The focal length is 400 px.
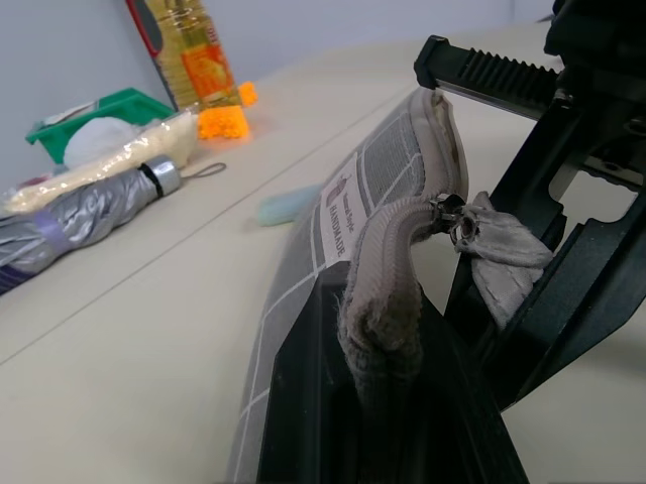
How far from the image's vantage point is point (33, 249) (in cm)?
31.4

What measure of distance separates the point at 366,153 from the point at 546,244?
0.256 ft

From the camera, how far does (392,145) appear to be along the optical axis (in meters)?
0.137

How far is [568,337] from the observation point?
0.080 m

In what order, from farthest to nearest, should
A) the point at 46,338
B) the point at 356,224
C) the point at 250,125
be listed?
the point at 250,125
the point at 46,338
the point at 356,224

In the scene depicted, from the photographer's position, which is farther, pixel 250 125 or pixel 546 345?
pixel 250 125

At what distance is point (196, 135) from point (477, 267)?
0.400 m

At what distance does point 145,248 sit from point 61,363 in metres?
0.111

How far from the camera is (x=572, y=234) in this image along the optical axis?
0.279 ft

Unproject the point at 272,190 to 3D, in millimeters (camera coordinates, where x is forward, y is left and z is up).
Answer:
(335, 42, 45)

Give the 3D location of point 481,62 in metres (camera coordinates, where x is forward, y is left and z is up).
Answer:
(0.122, -0.049, 0.056)

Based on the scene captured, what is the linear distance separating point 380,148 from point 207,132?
0.415 metres

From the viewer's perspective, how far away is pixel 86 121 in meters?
0.475

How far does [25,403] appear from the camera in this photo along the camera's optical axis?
20.1cm

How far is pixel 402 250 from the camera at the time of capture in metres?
0.067

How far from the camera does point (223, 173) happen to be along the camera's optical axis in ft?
1.312

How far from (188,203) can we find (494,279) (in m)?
0.323

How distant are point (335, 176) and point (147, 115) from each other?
0.414 m

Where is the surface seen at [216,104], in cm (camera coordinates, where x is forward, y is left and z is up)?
(58.4, 15.4, 20.4)

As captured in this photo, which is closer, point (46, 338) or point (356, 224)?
point (356, 224)

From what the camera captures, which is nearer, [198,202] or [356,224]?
[356,224]

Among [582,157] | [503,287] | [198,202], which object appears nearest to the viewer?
[503,287]

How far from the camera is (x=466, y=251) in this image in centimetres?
8.8
